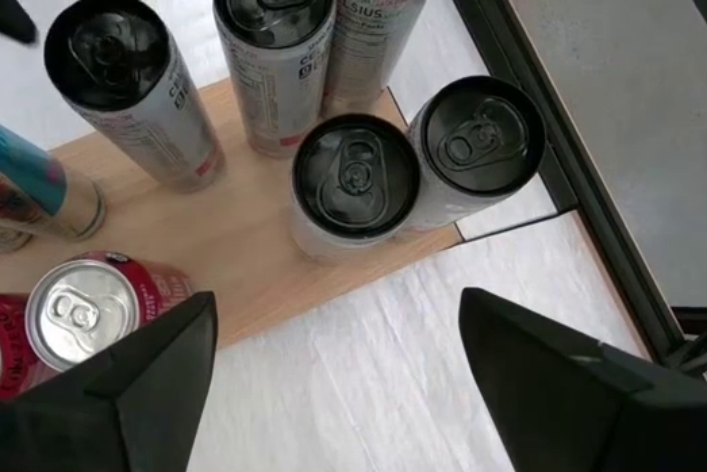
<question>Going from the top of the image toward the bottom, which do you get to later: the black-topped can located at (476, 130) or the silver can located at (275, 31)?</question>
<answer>the black-topped can</answer>
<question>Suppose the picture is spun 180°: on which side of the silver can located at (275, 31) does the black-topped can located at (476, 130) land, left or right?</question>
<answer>left</answer>
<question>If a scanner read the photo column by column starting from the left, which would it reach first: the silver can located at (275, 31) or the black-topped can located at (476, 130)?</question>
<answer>the silver can</answer>
